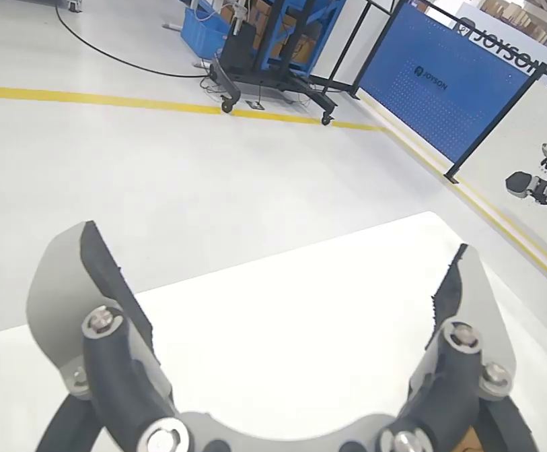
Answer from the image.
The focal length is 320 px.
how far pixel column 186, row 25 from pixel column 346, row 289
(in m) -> 3.088 m
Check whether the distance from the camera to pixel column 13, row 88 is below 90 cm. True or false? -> False
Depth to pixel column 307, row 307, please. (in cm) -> 42.6 cm
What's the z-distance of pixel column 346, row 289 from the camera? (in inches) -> 19.3 in
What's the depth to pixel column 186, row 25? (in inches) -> 110.6 in
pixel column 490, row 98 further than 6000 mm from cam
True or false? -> False
